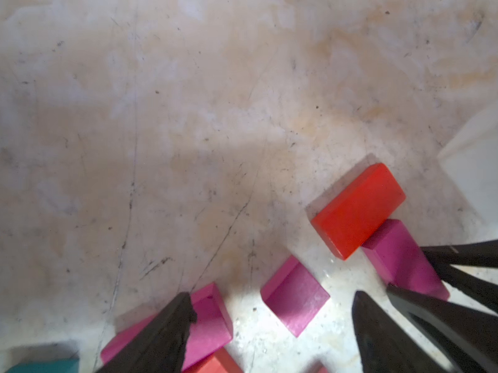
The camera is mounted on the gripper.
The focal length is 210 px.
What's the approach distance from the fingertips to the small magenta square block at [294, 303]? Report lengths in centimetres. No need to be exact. 2
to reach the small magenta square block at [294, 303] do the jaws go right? yes
